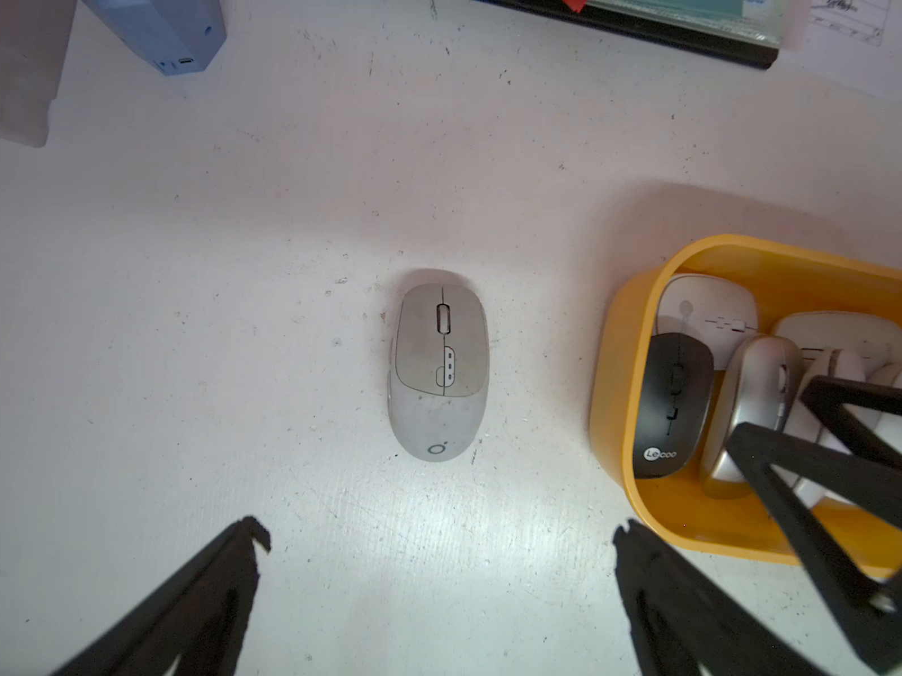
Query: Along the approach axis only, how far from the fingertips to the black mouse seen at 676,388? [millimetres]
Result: Something like 123 millimetres.
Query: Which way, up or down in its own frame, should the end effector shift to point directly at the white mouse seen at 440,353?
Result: For pointing at the white mouse seen at 440,353, the required vertical shift in the gripper's frame is down.
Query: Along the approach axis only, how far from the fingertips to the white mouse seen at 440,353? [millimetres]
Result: Something like 134 millimetres.
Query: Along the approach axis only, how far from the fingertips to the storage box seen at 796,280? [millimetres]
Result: Something like 154 millimetres.
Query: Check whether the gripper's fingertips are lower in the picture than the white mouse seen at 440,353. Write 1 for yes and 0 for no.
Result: 1.
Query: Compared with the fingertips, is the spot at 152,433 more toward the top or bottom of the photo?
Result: The spot at 152,433 is nearer the top of the photo than the fingertips.
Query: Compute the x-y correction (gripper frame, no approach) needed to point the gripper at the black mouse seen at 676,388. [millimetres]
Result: Go 142 millimetres to the right and 41 millimetres down.
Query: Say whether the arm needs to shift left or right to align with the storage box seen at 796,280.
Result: Should be right.
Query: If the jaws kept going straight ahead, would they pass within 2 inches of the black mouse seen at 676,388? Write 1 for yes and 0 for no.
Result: 0
